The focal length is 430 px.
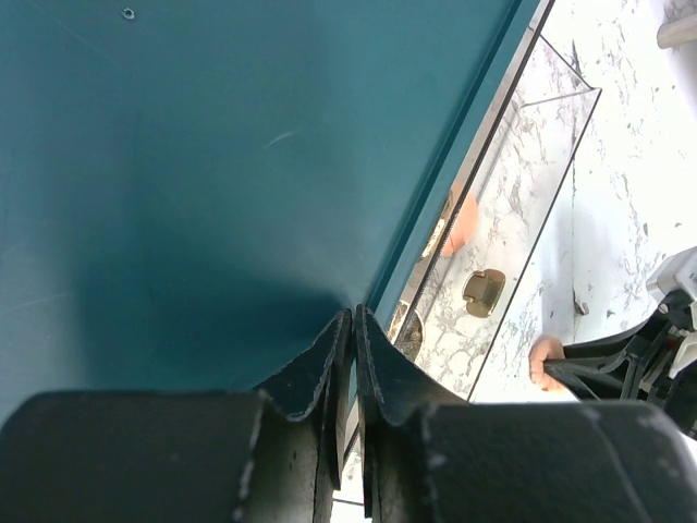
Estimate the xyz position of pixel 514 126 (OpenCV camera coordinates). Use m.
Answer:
(0.138, -0.118, 0.366)

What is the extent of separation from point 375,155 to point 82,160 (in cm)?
8.6

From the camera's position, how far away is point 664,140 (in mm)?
450

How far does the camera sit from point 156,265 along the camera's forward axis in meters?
0.120

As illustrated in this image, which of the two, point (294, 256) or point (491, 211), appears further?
point (491, 211)

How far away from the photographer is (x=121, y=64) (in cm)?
11.0

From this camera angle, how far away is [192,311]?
126 millimetres

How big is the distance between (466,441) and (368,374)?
0.203 feet

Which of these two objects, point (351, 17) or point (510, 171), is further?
point (510, 171)

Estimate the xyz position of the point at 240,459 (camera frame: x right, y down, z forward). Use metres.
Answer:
(-0.010, 0.017, 0.036)

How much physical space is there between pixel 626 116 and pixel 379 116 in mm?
395

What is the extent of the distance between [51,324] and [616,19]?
50.2 centimetres

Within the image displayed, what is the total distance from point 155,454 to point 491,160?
0.368 meters

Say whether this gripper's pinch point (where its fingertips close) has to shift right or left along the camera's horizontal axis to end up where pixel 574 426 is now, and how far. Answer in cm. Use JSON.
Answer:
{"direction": "right", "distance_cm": 1.9}

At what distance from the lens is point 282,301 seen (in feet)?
0.451

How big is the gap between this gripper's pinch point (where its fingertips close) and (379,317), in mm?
11

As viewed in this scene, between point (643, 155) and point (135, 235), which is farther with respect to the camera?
point (643, 155)

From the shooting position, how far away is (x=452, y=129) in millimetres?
156

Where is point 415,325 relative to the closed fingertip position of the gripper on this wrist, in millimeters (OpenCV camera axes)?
(52, 32, 201)

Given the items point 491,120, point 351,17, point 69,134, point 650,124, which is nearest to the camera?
point 69,134

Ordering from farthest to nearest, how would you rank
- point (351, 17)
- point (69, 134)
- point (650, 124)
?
1. point (650, 124)
2. point (351, 17)
3. point (69, 134)

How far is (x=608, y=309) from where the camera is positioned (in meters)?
0.446

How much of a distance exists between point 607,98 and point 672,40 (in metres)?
0.097

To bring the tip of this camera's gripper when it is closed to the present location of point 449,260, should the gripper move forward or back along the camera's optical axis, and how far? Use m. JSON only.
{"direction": "forward", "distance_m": 0.207}

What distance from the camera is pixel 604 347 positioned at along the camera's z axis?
36.1cm

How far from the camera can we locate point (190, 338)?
0.415 ft

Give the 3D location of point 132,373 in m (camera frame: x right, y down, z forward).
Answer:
(-0.064, 0.031, 0.121)
